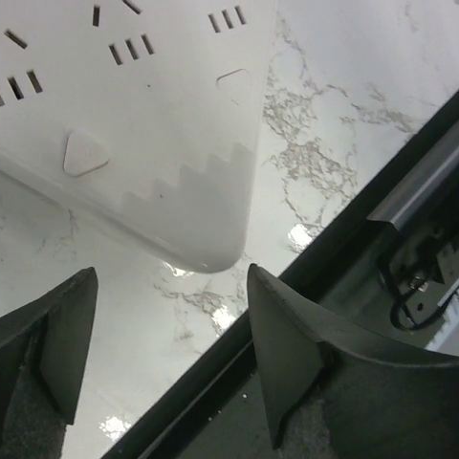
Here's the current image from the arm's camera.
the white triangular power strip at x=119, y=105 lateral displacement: 1.7 cm left
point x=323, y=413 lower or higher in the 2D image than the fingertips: lower
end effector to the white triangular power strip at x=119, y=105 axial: 3.4 cm
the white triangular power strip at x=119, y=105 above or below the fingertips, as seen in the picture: above
